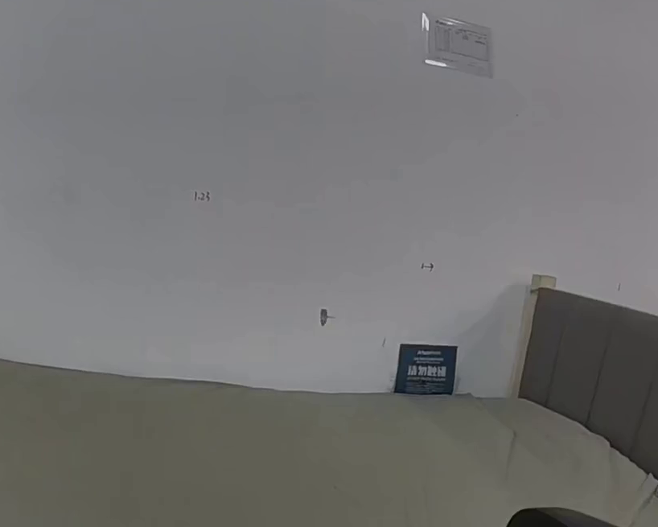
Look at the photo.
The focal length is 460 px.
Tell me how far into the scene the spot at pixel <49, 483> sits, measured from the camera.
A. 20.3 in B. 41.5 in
A
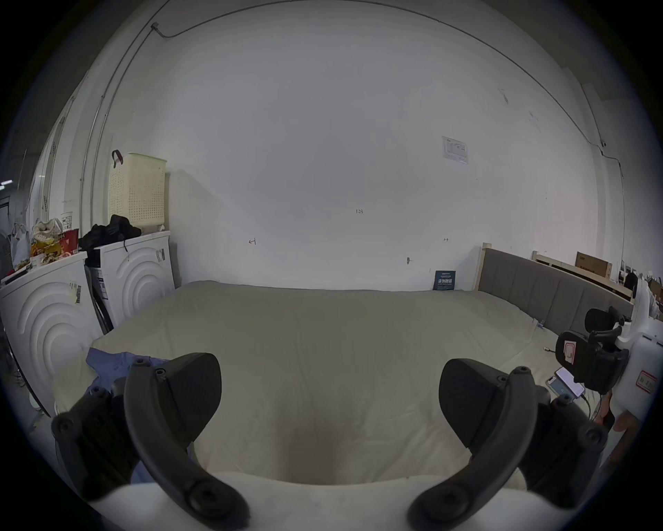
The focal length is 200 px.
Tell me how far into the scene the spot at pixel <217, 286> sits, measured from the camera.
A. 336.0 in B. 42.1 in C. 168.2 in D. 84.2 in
B
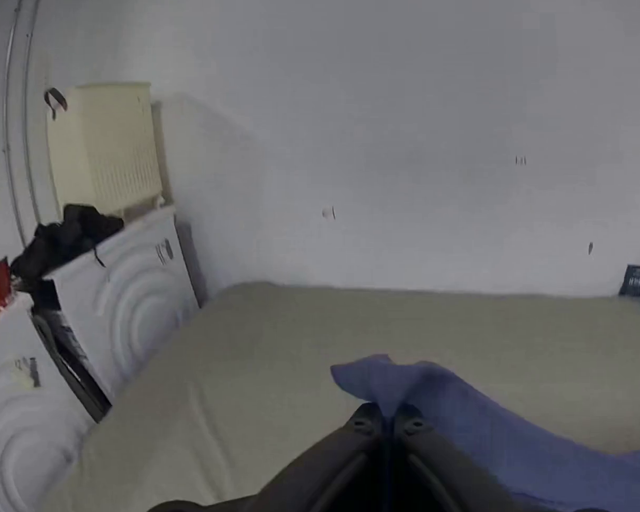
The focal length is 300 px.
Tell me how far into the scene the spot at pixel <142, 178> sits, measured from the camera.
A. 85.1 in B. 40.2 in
B
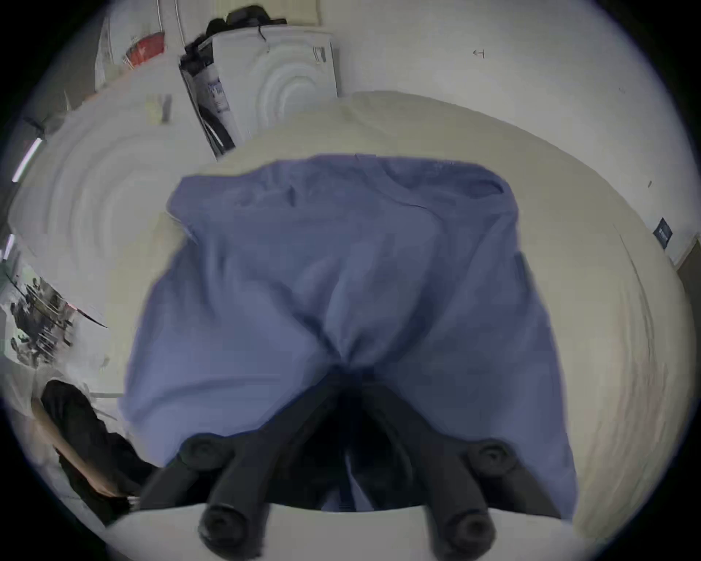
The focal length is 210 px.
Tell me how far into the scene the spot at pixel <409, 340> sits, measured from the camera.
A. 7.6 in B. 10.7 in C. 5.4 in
C
